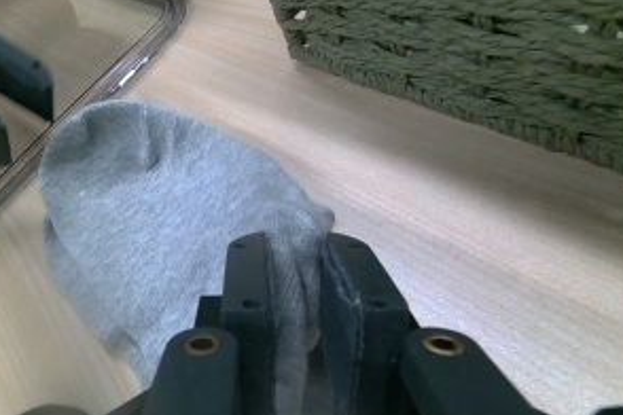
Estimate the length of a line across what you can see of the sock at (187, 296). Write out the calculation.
Real span: about 8.2 cm
Endpoints: (125, 363), (294, 182)
Apparent span = sqrt((294 - 125)^2 + (363 - 182)^2) = 248 px
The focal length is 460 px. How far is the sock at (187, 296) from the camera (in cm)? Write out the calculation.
Depth = focal length * real span / apparent span = 460 * 8.2 / 248 = 15.2 cm
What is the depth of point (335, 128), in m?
0.173
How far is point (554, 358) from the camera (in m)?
0.110
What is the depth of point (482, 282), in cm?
12.5
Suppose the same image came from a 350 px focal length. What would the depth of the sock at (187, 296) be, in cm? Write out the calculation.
Depth = focal length * real span / apparent span = 350 * 8.2 / 248 = 11.6 cm
